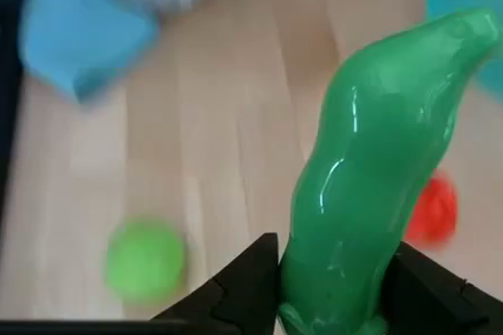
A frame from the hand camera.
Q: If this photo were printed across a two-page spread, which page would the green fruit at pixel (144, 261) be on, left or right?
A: Left.
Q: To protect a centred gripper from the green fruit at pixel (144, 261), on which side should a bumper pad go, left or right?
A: Left.
